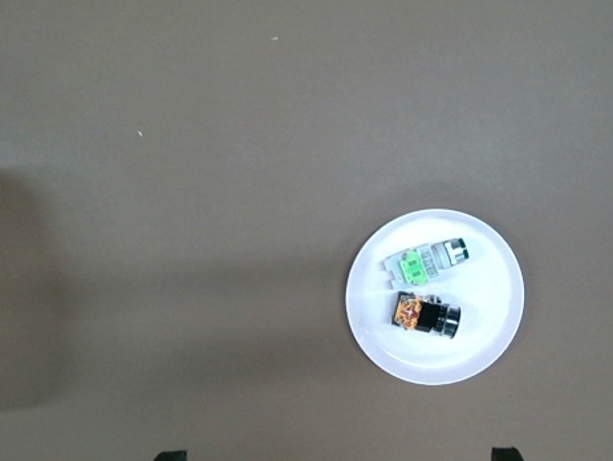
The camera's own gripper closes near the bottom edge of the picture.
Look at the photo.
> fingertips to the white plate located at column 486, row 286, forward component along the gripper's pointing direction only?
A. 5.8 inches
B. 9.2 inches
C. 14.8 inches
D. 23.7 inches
C
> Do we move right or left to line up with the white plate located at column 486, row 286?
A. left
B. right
B
